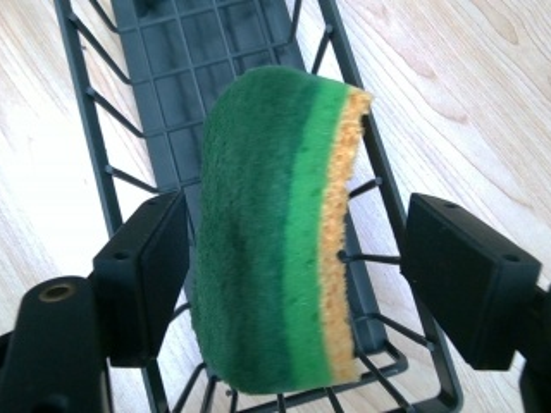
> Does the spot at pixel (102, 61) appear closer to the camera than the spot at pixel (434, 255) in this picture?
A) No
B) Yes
A
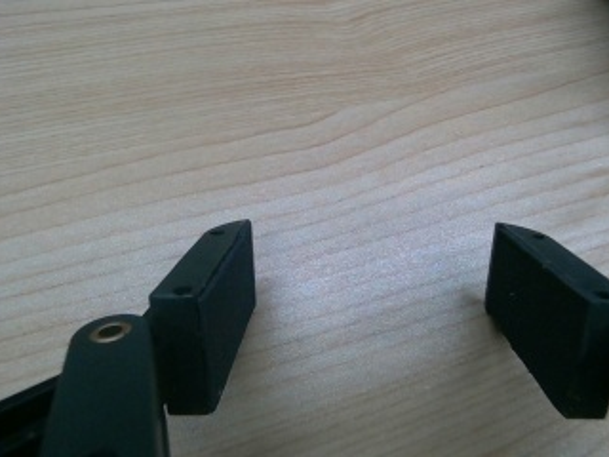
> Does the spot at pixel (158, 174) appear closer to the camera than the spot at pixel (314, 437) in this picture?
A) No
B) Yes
A
